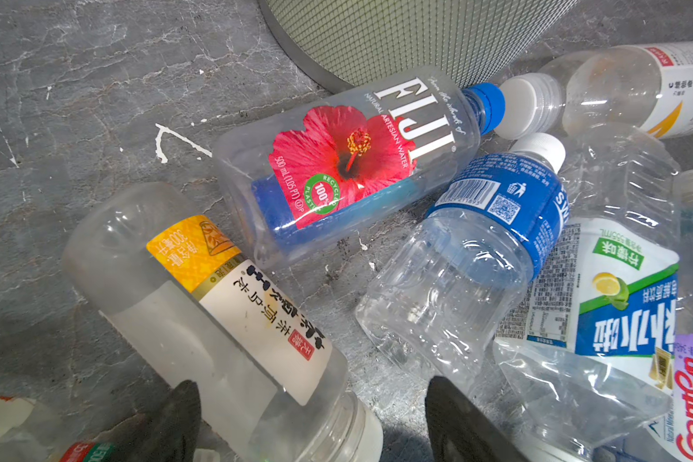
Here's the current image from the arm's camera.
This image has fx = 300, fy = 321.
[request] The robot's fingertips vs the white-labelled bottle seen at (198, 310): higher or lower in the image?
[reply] lower
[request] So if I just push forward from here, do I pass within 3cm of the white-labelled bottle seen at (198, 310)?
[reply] no
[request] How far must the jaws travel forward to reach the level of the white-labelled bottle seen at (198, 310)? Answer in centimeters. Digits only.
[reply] 2.7
